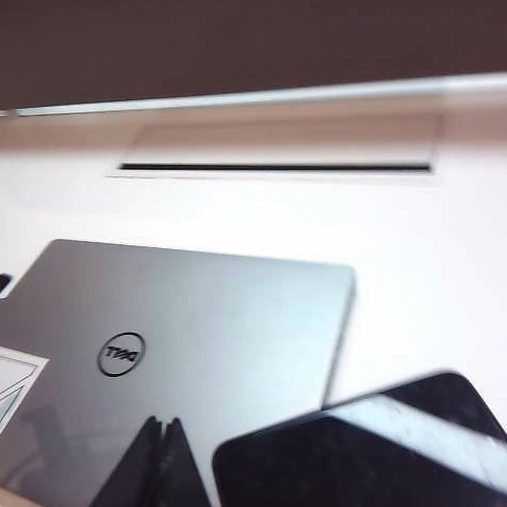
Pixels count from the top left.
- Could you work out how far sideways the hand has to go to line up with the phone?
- About 0.098 m to the right.
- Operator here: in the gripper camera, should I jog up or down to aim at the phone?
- Go down.
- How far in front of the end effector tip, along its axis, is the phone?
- 0.111 m.
